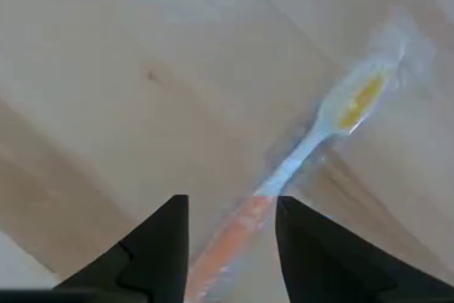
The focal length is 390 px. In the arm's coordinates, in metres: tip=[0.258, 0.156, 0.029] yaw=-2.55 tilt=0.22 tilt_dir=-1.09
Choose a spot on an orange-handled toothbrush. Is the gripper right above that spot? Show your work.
Orange-handled toothbrush: pixel (246, 219)
Spot straight below the gripper: (219, 175)
Error right in the picture ≈ 0.011 m
Error up in the picture ≈ -0.018 m
Picture right, in the arm's axes = (cos(yaw), sin(yaw)) = (cos(-2.55), sin(-2.55)) = (-0.830, -0.558)
Picture up, in the arm's axes = (-sin(yaw), cos(yaw)) = (0.558, -0.830)
Move = error right × picture right + error up × picture up = 0.011 × (-0.830, -0.558) + (-0.018) × (0.558, -0.830) = (-0.019, 0.009) m
Target = tip + move = (0.258, 0.156) + (-0.019, 0.009) = (0.239, 0.165) m
Distance to move = √((-0.019)² + 0.009²) = 0.021 m
Lined up (within 0.02 m)? 0.021 ≥ 0.02, so no
